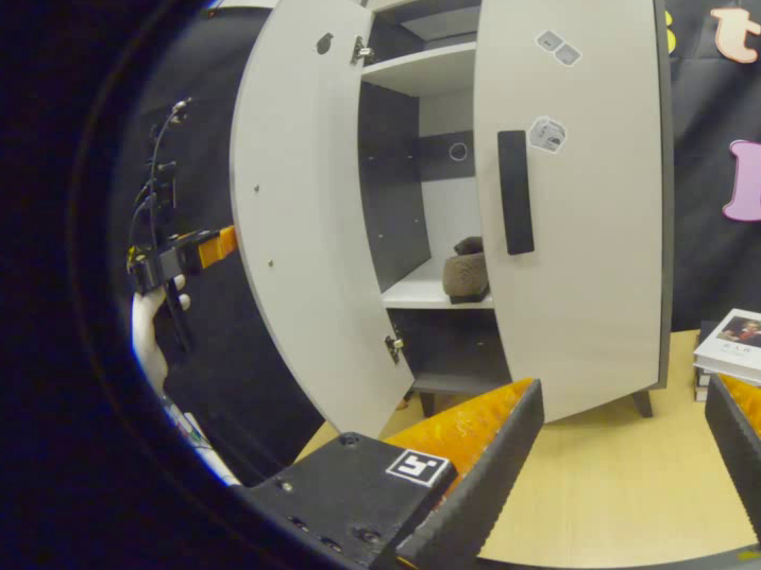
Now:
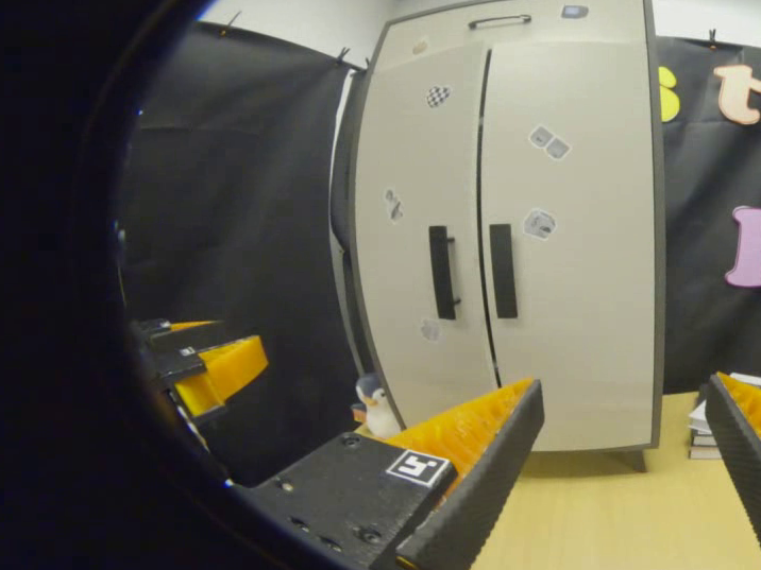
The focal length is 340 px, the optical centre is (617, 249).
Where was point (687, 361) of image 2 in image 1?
[689, 297]
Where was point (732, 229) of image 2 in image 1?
[729, 163]
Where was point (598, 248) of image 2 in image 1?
[606, 166]
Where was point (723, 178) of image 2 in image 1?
[720, 113]
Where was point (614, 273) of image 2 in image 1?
[623, 192]
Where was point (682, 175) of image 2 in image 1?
[680, 108]
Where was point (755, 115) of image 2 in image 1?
[752, 54]
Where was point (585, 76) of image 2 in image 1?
[589, 1]
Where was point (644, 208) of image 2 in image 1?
[652, 126]
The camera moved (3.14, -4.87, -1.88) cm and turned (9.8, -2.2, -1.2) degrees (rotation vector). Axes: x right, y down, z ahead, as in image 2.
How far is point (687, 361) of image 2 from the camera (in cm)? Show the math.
Same point in image 1: (689, 297)
Lens distortion: too large to triangulate
Depth ≈ 107.1 cm
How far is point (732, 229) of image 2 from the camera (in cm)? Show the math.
Same point in image 1: (729, 163)
Lens distortion: too large to triangulate
Depth ≈ 106.4 cm
